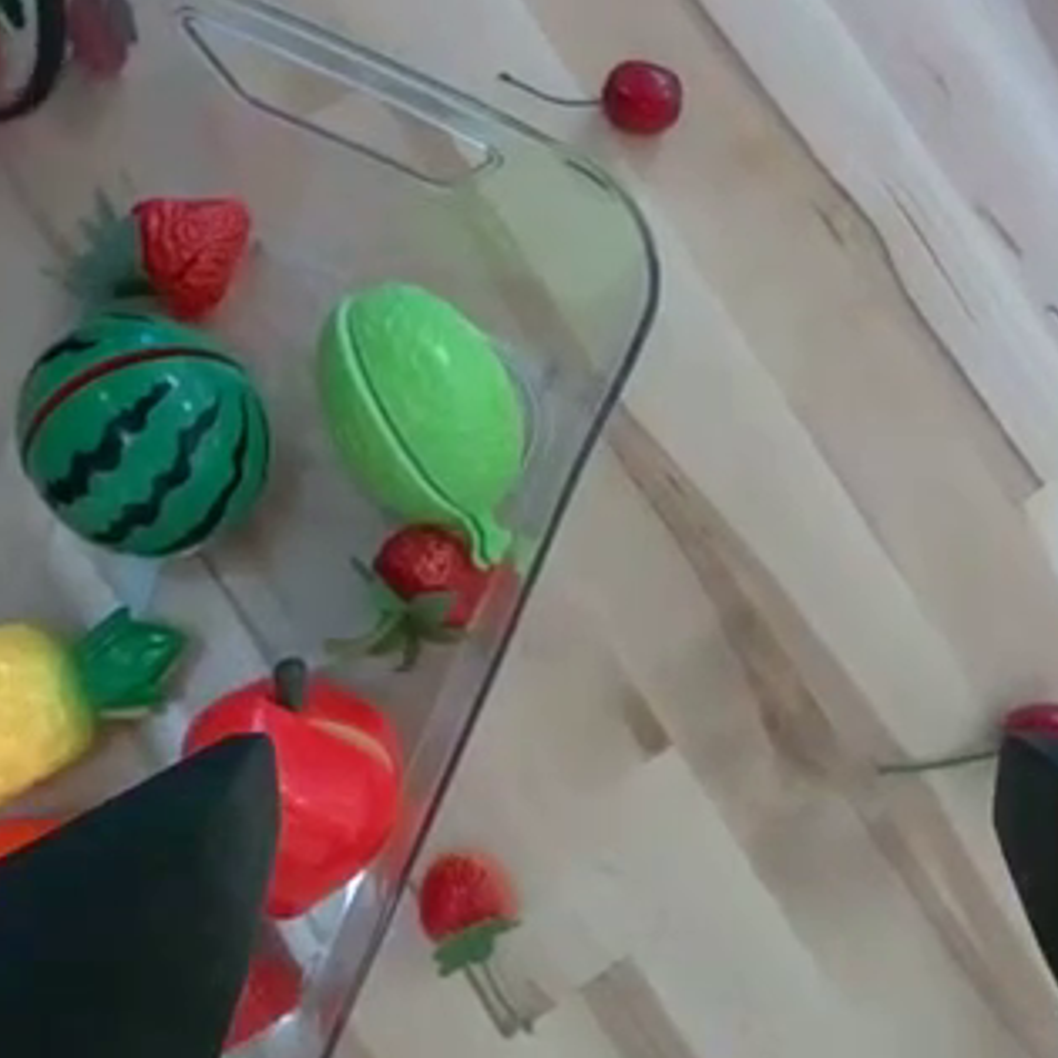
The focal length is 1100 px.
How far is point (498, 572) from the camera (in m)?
0.327
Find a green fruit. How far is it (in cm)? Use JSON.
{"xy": [421, 398], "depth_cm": 28.7}
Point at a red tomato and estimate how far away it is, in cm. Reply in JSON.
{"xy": [307, 784], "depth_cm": 26.2}
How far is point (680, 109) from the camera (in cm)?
33.7
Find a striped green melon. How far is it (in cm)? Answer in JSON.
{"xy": [142, 434], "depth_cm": 26.6}
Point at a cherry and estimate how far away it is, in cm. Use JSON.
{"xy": [639, 99], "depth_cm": 33.3}
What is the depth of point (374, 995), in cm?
31.1
